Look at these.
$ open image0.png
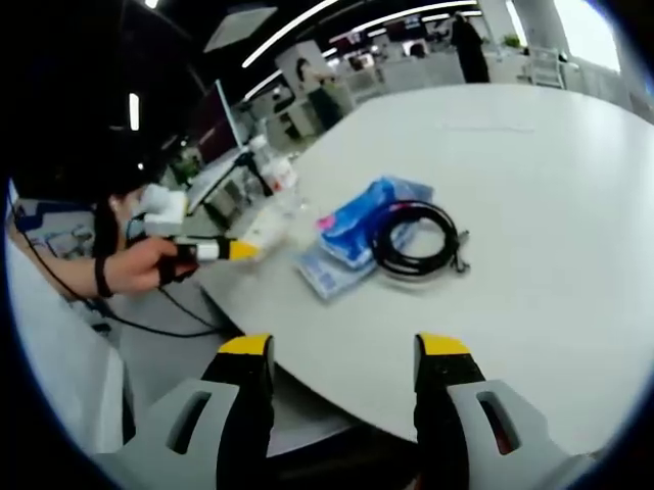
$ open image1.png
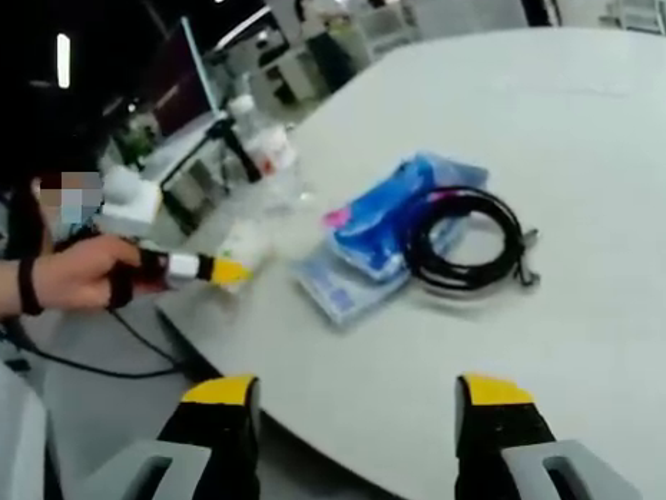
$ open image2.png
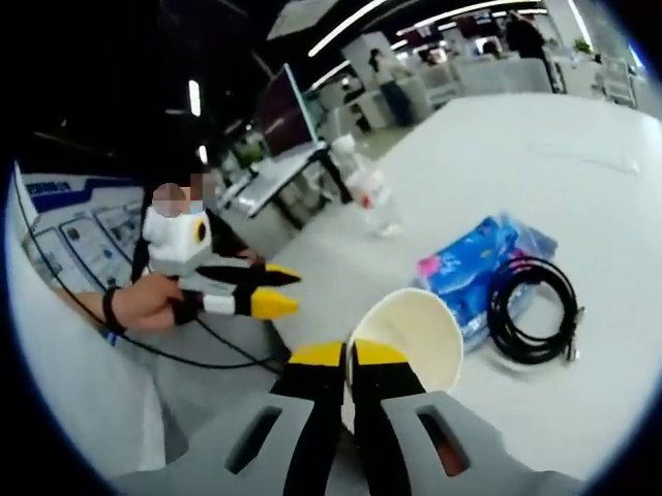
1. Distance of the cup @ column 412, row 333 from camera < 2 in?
no
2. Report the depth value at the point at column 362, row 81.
roughly 134.6 in
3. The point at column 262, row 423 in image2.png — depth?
roughly 1.7 in
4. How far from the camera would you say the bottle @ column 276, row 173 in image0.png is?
roughly 14.7 in
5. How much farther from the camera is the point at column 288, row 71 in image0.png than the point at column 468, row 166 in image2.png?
114.4 in
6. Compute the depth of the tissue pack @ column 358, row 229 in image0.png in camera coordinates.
roughly 10.9 in
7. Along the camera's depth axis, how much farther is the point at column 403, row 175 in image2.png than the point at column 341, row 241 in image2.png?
roughly 2.6 in
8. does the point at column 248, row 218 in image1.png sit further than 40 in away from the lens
no
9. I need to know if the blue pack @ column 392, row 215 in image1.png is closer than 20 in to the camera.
yes
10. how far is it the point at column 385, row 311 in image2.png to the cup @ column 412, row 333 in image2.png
roughly 1.1 in
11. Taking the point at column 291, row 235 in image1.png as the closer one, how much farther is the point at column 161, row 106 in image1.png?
roughly 10.3 in
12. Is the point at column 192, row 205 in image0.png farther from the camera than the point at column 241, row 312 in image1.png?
yes
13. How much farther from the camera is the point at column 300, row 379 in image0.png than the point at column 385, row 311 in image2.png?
3.1 in
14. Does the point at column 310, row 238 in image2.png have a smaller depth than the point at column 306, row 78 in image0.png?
yes
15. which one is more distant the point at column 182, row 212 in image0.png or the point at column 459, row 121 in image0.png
the point at column 459, row 121 in image0.png
